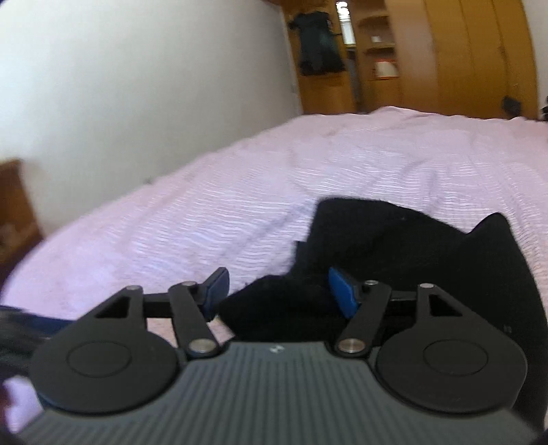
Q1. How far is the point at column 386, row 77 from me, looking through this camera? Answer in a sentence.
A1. The camera sees the point at column 386, row 77 at a depth of 8.0 feet.

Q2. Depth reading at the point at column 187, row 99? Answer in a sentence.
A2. From where the picture was taken, the point at column 187, row 99 is about 6.6 feet away.

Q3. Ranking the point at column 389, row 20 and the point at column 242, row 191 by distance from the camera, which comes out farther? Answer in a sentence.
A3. Measured from the camera, the farther of the point at column 389, row 20 and the point at column 242, row 191 is the point at column 389, row 20.

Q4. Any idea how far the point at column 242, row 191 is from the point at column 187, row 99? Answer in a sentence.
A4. Measured point to point, the point at column 242, row 191 and the point at column 187, row 99 are 6.3 feet apart.

